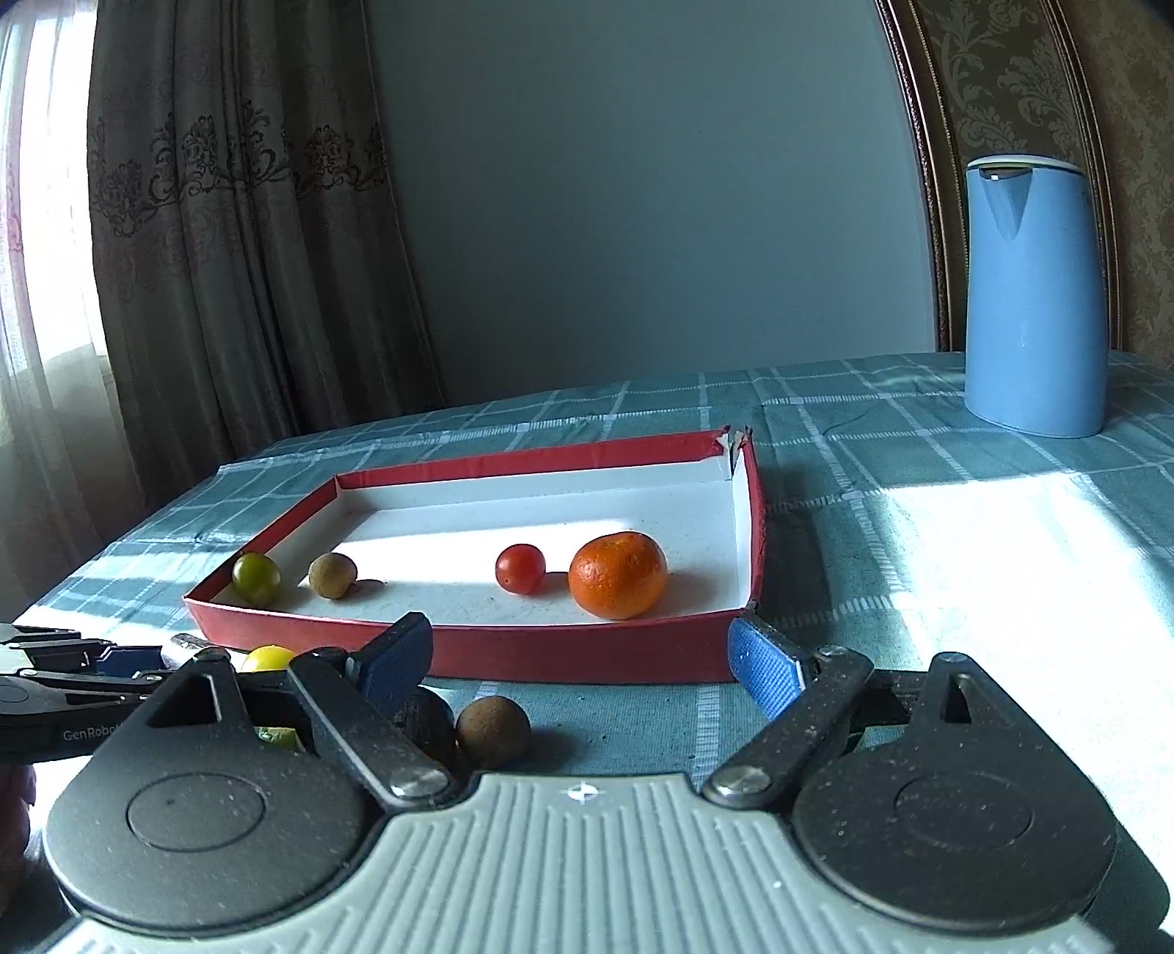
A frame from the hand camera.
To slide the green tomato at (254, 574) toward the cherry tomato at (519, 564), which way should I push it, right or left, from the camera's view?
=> right
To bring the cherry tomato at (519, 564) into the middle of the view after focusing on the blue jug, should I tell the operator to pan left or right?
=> left
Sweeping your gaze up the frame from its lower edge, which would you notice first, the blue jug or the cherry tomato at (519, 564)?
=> the cherry tomato
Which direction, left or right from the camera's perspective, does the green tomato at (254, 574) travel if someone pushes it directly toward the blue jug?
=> right
